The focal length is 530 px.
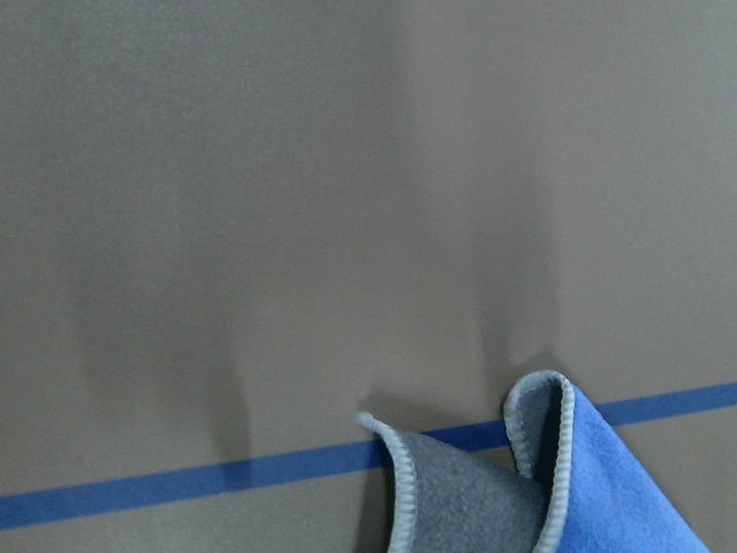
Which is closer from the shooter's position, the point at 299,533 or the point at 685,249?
the point at 299,533

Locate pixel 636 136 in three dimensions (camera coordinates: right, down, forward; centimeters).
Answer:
(10.2, -5.3, 20.5)

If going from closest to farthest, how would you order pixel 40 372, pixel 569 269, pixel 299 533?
pixel 40 372 < pixel 299 533 < pixel 569 269

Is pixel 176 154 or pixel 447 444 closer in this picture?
pixel 176 154

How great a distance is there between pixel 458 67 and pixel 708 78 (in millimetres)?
109

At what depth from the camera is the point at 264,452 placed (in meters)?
0.174

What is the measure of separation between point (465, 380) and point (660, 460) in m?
0.097

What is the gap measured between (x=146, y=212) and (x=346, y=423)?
9.3cm

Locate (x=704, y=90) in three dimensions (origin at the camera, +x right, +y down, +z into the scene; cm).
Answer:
(13.3, -7.4, 21.2)

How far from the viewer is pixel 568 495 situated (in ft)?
0.559

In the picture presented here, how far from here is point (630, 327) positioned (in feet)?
0.690

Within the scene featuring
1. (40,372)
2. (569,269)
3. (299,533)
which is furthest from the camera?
(569,269)

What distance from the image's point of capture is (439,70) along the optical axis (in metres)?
0.182

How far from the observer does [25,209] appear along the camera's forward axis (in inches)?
5.95

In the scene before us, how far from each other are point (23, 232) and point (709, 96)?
25.0 cm

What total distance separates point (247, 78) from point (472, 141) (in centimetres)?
7.8

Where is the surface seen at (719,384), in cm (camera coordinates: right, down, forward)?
(14.8, 4.6, 22.5)

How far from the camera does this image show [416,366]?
187mm

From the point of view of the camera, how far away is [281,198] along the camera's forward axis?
0.559 feet

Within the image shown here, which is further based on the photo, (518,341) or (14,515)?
(518,341)

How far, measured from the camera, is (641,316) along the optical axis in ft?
0.693

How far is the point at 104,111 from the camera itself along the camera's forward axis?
0.155 metres

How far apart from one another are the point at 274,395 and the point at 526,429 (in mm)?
93
